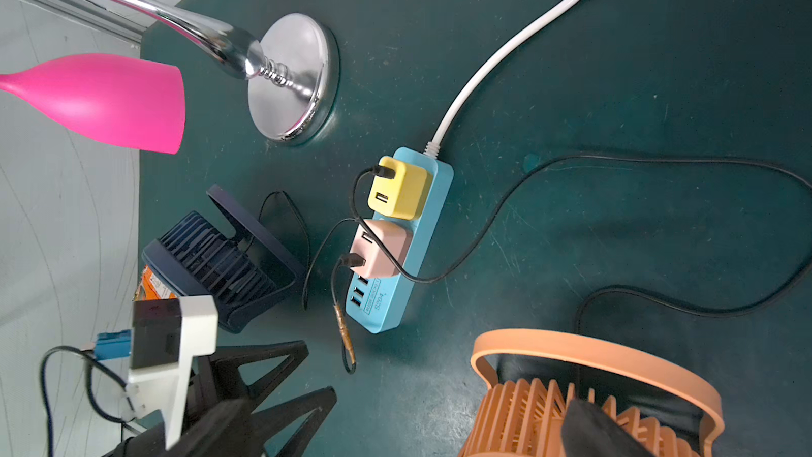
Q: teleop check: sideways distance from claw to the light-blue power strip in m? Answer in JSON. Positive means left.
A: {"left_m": 0.013}
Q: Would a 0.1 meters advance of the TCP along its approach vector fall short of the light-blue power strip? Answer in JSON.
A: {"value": true}
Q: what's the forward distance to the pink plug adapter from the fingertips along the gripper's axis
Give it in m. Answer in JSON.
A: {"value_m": 0.199}
